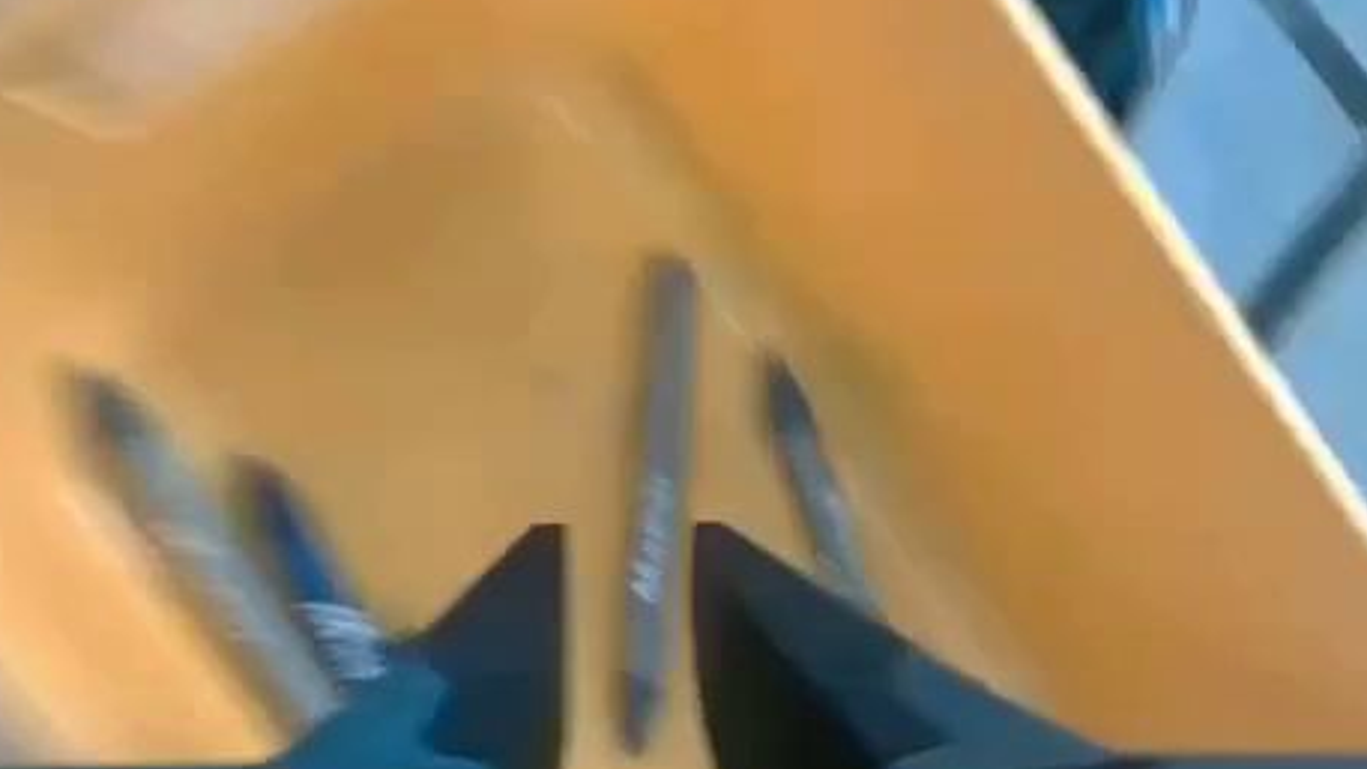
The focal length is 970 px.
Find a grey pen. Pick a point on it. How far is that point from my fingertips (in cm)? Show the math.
Where the fingertips would meet: pixel (641, 562), depth ≈ 10.9 cm
Grey pen: pixel (665, 273), depth ≈ 18.7 cm
Forward = object depth − fingertip depth = 18.7 − 10.9 = 7.8 cm
Right of the fingertips ≈ 1.2 cm
Down from the fingertips ≈ -4.2 cm
Straight-line distance = √(forward² + right² + down²) = √(7.8² + 1.2² + (-4.2)²) = 8.9 cm
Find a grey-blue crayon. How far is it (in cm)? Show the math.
Position in the image: (166, 501)
Edges: (171, 566), (233, 524)
Size in the image = √((233 − 171)² + (566 − 524)²) = 75 px
Actual size ≈ 1.2 cm
Depth = focal length × actual size ÷ size in the image = 970 × 1.2 ÷ 75 = 15.5 cm
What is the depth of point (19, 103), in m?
0.160
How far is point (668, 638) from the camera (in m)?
0.184
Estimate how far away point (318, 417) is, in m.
0.170
